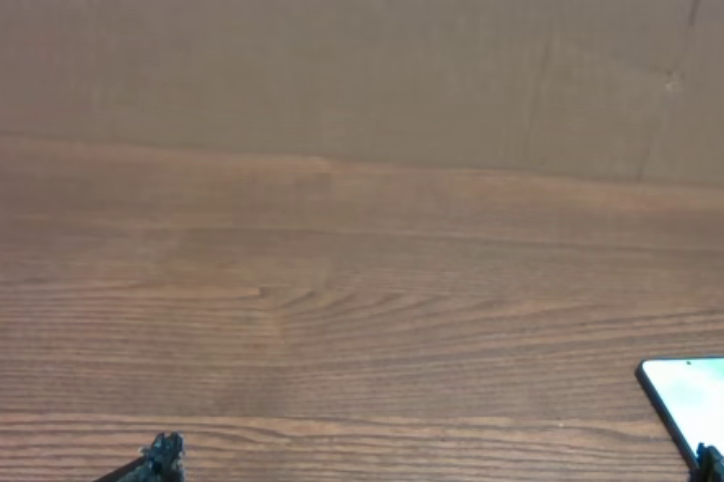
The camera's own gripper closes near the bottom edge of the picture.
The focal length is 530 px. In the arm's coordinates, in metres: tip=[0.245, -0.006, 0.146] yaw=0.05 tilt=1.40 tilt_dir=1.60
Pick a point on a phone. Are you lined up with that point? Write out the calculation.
Phone: at (718, 412)
Going straight down, the gripper lands: below the picture
Offset right in the picture ≈ 0.194 m
Offset up in the picture ≈ 0.166 m
Picture right, in the arm's axes = (cos(yaw), sin(yaw)) = (cos(0.05), sin(0.05)) = (0.999, 0.050)
Picture up, in the arm's axes = (-sin(yaw), cos(yaw)) = (-0.050, 0.999)
Move = offset right × picture right + offset up × picture up = 0.194 × (0.999, 0.050) + 0.166 × (-0.050, 0.999) = (0.186, 0.176) m
Goal = tip + move = (0.245, -0.006) + (0.186, 0.176) = (0.431, 0.170) m
Length of the move = √(0.186² + 0.176²) = 0.256 m
Lined up (within 0.02 m)? 0.256 ≥ 0.02, so no
